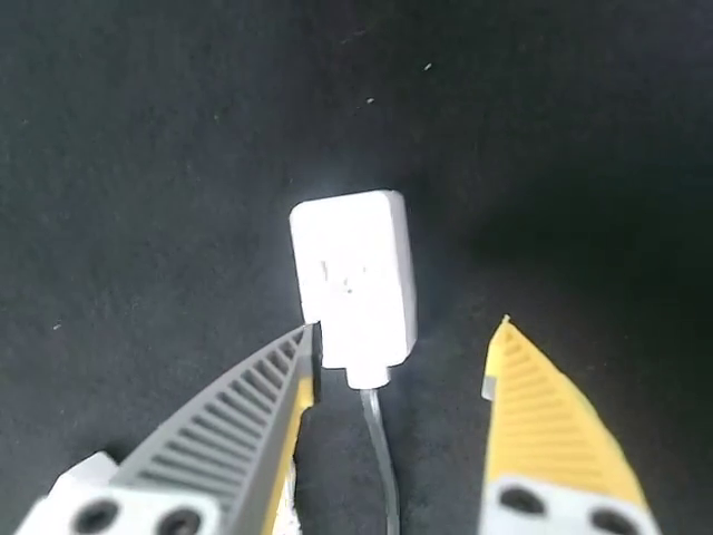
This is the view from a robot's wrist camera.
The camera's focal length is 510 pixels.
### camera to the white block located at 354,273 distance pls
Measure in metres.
~0.146 metres

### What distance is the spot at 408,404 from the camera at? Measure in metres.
~0.167 metres

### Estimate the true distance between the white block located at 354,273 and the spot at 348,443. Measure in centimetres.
~6.6 centimetres

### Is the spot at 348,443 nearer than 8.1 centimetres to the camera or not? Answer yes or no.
No

